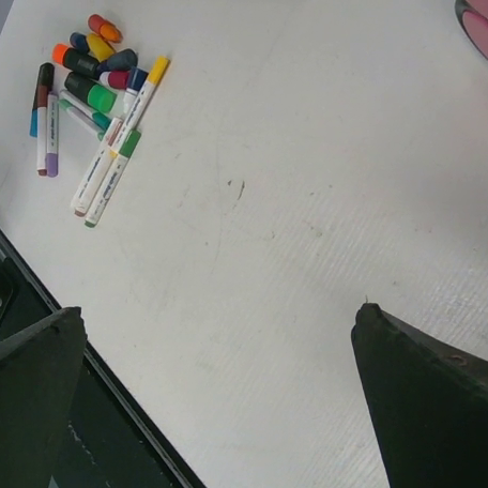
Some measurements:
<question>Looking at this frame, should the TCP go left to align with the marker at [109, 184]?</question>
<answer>Yes.</answer>
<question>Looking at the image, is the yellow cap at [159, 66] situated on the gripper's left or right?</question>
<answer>left</answer>
